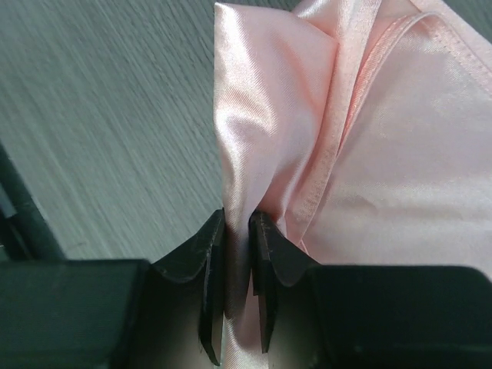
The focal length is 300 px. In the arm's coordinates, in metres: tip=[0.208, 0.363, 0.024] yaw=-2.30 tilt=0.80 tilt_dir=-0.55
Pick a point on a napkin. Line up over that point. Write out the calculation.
Napkin: pixel (369, 154)
Where the gripper would land: (245, 216)
Offset right in the image ≈ 0.060 m
Offset up in the image ≈ 0.033 m
Image right, in the arm's axes = (cos(yaw), sin(yaw)) = (cos(-2.30), sin(-2.30)) = (-0.666, -0.746)
Image up, in the arm's axes = (-sin(yaw), cos(yaw)) = (0.746, -0.666)
Move = offset right × image right + offset up × image up = 0.060 × (-0.666, -0.746) + 0.033 × (0.746, -0.666) = (-0.015, -0.067) m
New position = tip + move = (0.208, 0.363) + (-0.015, -0.067) = (0.193, 0.296) m
Distance to move = √((-0.015)² + (-0.067)²) = 0.069 m
Lined up to begin with (within 0.02 m)? 0.069 ≥ 0.02, so no
